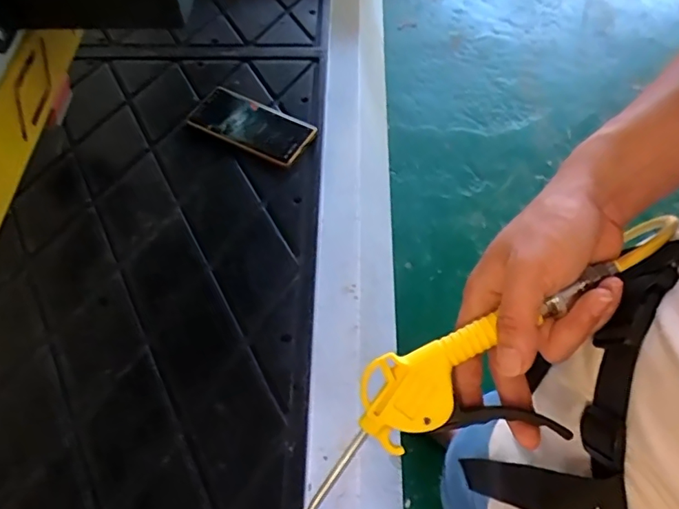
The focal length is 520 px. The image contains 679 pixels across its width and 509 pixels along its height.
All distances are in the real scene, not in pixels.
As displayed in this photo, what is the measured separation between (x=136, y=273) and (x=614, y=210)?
47.5 centimetres

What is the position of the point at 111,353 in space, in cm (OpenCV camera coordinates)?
(-23.1, 10.1, 52.7)

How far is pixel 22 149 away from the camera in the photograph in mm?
358

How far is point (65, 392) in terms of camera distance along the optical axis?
513 mm

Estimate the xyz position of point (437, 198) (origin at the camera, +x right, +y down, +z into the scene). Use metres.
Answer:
(0.317, -0.181, 1.675)

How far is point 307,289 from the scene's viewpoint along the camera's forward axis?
0.57 meters

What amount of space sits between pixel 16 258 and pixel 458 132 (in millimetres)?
1599

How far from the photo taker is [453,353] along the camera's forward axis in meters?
0.32

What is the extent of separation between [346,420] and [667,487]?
31.1cm

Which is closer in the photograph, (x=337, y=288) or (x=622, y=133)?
(x=622, y=133)

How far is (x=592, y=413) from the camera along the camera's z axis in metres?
0.33

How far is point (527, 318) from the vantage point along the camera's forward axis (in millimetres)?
301

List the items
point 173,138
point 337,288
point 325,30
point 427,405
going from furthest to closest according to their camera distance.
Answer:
point 325,30 > point 173,138 > point 337,288 > point 427,405

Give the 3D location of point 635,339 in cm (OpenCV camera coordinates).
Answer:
(17.5, 5.0, 30.5)

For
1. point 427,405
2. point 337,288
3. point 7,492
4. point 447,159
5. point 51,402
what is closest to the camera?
point 427,405

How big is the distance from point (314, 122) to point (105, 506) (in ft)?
1.63

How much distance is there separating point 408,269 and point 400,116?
1.777ft

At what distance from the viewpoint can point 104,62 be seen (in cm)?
77.1

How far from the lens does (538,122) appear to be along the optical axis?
1.89 metres

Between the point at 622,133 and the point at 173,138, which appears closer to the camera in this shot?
the point at 622,133

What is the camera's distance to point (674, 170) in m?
0.33

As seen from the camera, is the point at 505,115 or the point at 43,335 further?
the point at 505,115

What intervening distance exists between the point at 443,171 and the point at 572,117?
58.2 centimetres
